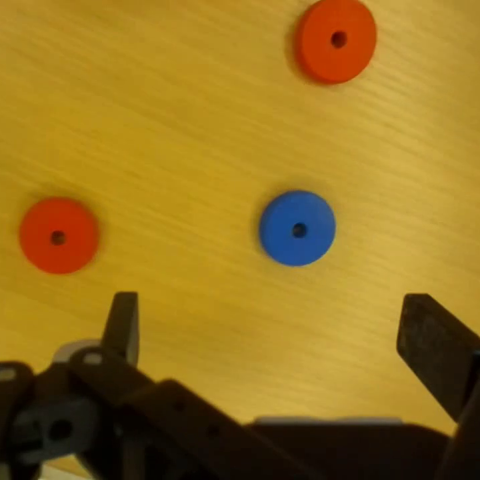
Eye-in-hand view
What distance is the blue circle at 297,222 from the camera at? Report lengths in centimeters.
24.3 cm or so.
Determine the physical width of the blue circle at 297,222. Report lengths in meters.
It measures about 0.038 m.
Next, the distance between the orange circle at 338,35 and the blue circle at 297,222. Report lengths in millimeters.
Close to 88 mm.
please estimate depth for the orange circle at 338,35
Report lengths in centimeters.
The orange circle at 338,35 sits about 22.3 cm away.
